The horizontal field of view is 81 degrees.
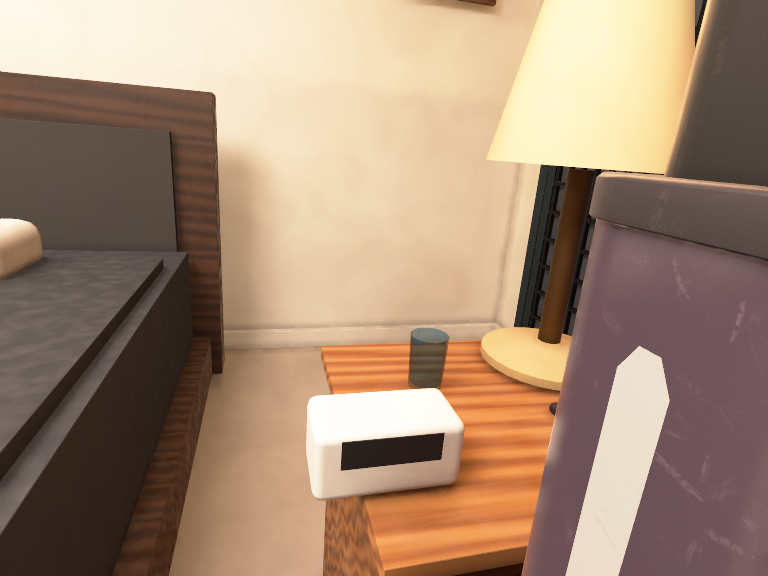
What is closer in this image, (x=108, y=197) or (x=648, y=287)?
(x=648, y=287)

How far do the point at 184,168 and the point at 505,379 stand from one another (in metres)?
1.365

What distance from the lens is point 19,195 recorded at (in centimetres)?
150.1

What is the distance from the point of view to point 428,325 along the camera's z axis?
248.2cm

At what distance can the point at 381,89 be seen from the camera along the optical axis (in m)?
2.070

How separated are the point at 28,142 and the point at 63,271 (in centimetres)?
55.1

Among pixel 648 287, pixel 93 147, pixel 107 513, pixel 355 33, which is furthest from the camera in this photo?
pixel 355 33

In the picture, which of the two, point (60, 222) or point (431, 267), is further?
point (431, 267)

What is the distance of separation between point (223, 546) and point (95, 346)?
63.8 cm

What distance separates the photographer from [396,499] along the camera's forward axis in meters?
0.530

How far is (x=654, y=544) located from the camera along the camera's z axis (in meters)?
0.135

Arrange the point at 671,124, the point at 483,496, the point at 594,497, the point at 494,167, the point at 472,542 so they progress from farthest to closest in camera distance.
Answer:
the point at 494,167 > the point at 671,124 > the point at 483,496 > the point at 472,542 > the point at 594,497

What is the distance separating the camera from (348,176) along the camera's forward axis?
2151mm

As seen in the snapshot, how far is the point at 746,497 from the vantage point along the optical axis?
0.366 feet

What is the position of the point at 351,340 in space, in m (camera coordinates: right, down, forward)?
(-0.170, 0.275, 2.371)

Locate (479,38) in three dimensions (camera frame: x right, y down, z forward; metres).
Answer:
(0.445, -1.162, 2.109)

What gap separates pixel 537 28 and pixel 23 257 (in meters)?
1.364

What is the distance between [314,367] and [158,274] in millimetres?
917

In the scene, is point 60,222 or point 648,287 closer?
point 648,287

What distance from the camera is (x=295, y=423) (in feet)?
5.514

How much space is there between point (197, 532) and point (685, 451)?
134.7cm

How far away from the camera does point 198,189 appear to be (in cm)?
165.7

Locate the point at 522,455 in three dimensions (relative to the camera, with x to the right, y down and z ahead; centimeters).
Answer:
(19.1, 23.1, 62.6)
